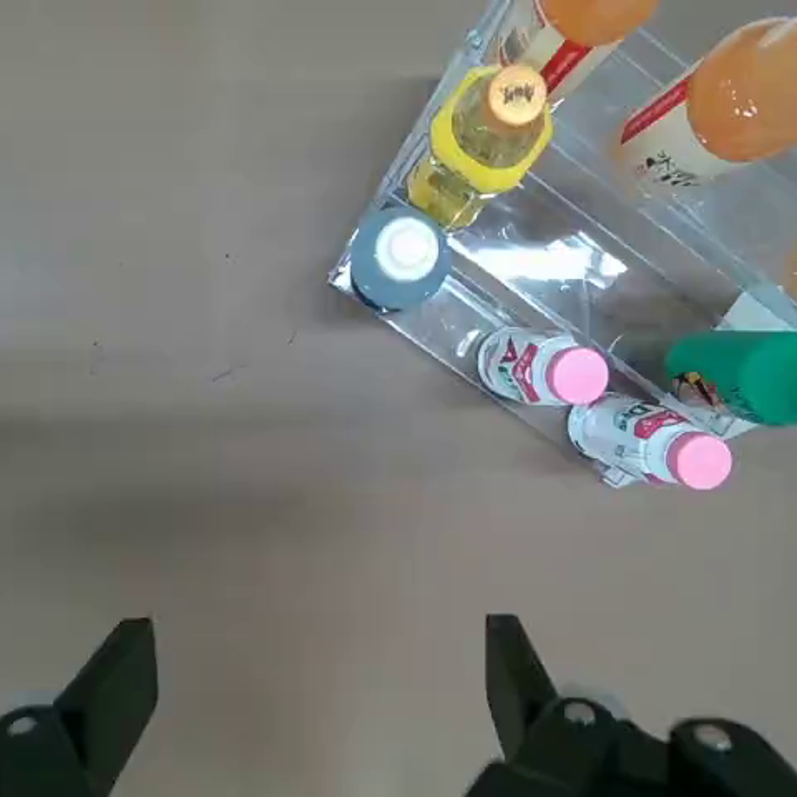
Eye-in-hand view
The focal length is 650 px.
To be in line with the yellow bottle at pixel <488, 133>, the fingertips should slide seven centimetres right.
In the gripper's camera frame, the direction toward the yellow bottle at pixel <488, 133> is up.
